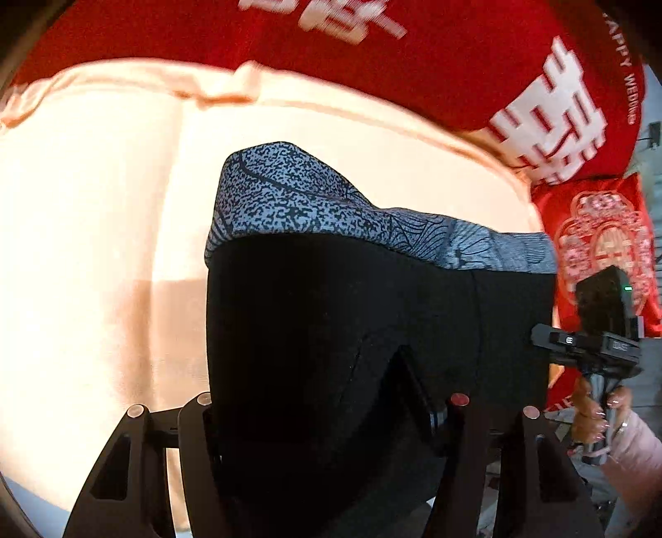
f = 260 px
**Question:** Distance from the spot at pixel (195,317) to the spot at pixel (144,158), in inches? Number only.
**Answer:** 5.5

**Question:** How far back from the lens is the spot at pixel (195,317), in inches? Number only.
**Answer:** 6.3

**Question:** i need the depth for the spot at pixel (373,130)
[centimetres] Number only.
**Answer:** 24.8

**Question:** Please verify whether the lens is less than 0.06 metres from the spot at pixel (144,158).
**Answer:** no

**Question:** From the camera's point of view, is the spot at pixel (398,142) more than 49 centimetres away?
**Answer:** no

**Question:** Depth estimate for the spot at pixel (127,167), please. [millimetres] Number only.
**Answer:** 139

